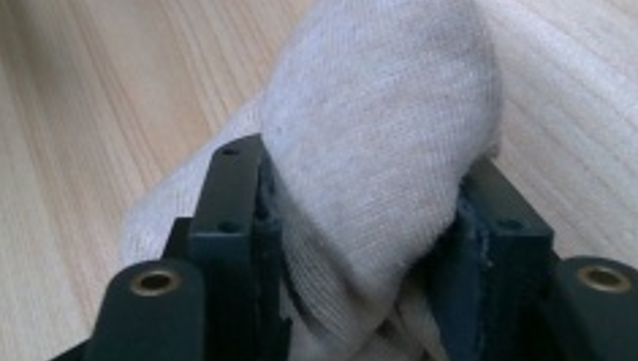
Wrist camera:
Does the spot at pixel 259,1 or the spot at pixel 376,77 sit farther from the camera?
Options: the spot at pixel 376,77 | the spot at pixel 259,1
the spot at pixel 259,1

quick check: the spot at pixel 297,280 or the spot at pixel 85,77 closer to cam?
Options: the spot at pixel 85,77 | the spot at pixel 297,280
the spot at pixel 297,280

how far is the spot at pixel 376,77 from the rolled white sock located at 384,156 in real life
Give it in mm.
11 mm

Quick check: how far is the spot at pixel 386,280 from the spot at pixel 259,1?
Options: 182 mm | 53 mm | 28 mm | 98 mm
98 mm

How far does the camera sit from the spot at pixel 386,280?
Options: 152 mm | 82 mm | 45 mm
82 mm

